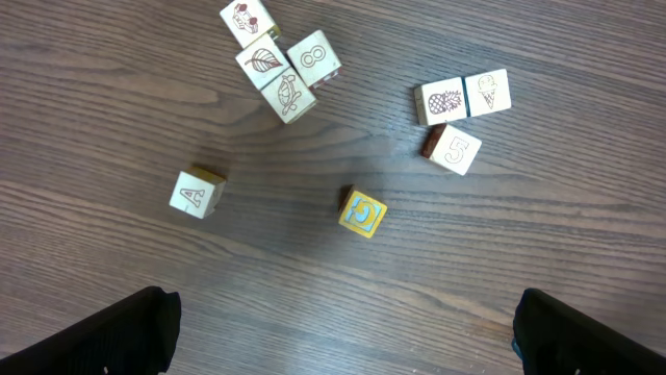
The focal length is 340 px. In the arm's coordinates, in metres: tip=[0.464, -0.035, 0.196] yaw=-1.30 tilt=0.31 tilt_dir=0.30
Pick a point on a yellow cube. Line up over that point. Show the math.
Yellow cube: at (364, 209)
Spot straight below the gripper: (335, 193)
Gap right in the picture ≈ 0.023 m
Gap up in the picture ≈ -0.007 m
Picture right, in the arm's axes = (cos(yaw), sin(yaw)) = (cos(-1.30), sin(-1.30)) = (0.267, -0.964)
Picture up, in the arm's axes = (-sin(yaw), cos(yaw)) = (0.964, 0.267)
Move = gap right × picture right + gap up × picture up = 0.023 × (0.267, -0.964) + (-0.007) × (0.964, 0.267) = (-0.001, -0.024) m
New position = tip + move = (0.464, -0.035) + (-0.001, -0.024) = (0.463, -0.059) m
Length of the move = √((-0.001)² + (-0.024)²) = 0.024 m
Lined up before moving (within 0.02 m)? 0.024 ≥ 0.02, so no
